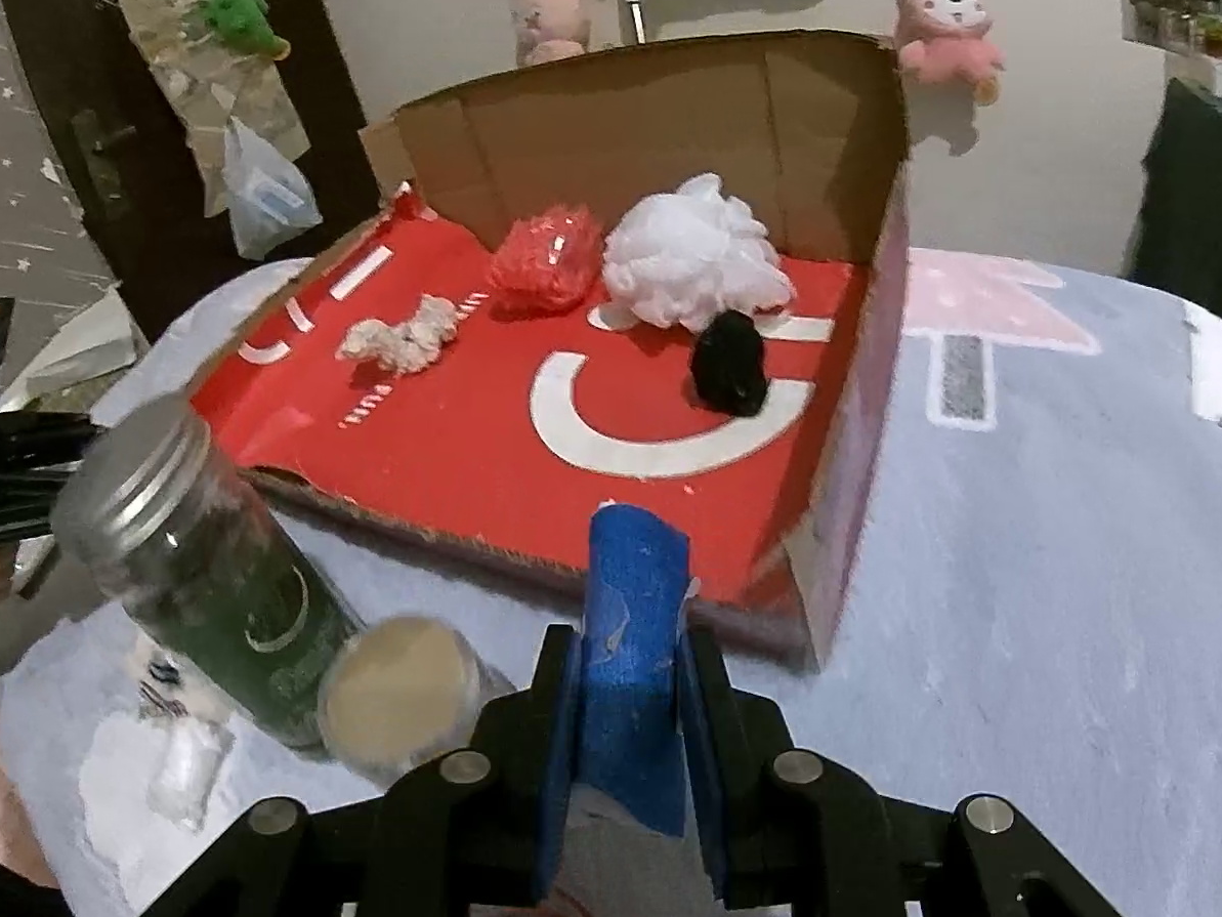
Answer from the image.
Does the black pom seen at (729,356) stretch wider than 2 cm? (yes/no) Yes
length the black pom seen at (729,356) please 4 cm
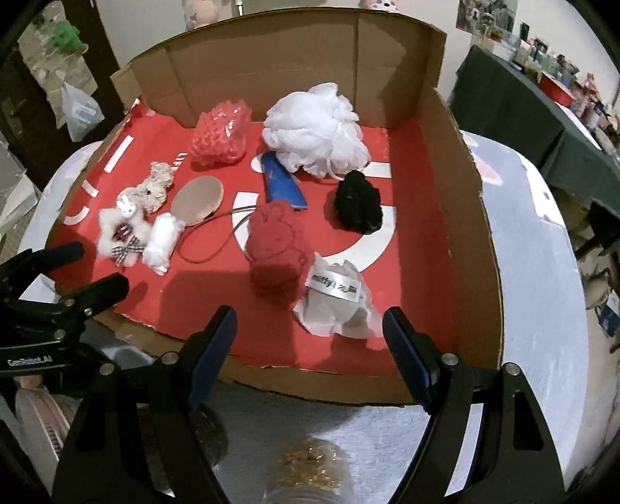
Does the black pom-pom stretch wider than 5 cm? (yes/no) No
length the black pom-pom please 5 cm
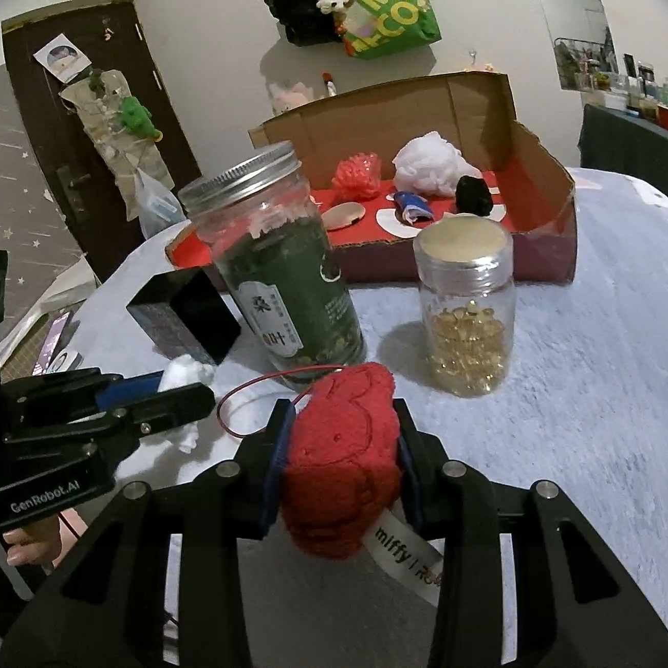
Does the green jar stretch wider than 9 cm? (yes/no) No
